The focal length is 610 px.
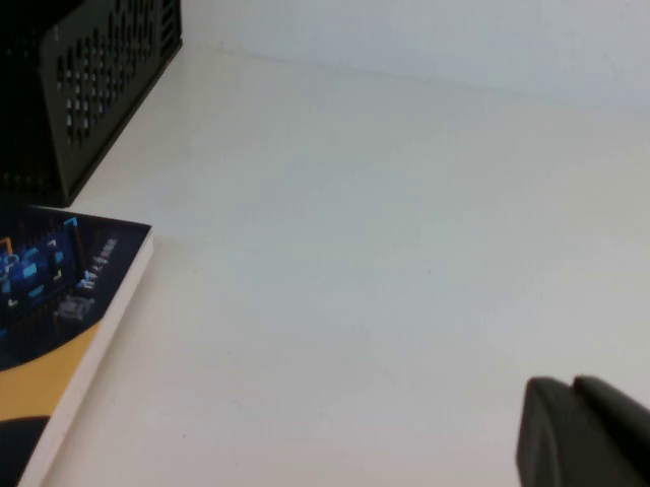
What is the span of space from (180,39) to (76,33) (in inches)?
8.85

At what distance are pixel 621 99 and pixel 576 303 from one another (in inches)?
11.48

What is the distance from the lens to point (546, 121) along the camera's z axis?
1.791 ft

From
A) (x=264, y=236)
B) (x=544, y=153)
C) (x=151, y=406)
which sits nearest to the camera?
(x=151, y=406)

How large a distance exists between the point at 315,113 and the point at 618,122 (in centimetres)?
27.8

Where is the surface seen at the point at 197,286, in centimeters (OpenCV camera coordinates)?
(-7.0, 1.7, 34.3)

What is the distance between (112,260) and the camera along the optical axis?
30.9cm

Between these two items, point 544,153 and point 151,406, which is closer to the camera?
point 151,406

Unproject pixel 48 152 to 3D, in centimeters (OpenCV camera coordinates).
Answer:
(-15.4, -5.9, 34.9)

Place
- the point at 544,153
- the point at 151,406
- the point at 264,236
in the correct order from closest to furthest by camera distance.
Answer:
the point at 151,406 < the point at 264,236 < the point at 544,153

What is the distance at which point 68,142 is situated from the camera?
36.3cm

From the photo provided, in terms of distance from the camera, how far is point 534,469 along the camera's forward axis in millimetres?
109

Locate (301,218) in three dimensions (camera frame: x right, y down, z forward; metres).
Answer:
(-0.014, -0.025, 0.400)

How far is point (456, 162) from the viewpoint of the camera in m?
0.475

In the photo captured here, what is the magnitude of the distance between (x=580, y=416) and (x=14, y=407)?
0.219 meters

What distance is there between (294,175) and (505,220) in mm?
150

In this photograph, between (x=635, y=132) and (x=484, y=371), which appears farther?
(x=635, y=132)

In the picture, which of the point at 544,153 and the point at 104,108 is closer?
the point at 104,108

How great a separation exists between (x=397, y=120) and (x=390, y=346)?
0.813 ft

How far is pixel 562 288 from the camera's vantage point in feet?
1.246

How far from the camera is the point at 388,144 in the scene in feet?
1.583

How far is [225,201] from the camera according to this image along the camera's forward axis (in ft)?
1.323

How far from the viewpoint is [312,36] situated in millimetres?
560
